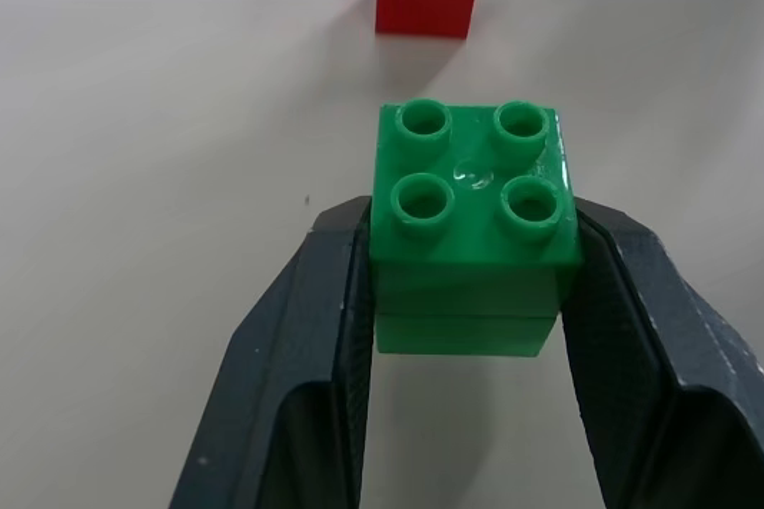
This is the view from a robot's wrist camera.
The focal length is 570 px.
the depth at the green cube seen at column 474, row 220? -> 3.2 inches.
Ignore everything else; how wide is the green cube seen at column 474, row 220? -> 1.2 inches.
